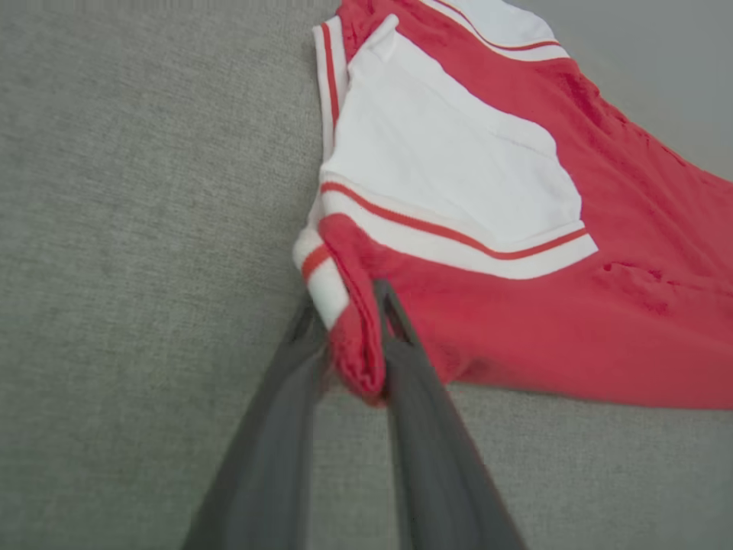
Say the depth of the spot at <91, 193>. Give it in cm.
Looks like 11.4cm.
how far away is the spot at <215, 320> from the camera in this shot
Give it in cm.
Somewhere near 12.0cm.
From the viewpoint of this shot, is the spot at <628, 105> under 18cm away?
No
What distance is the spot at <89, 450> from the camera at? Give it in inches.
3.9in, roughly.
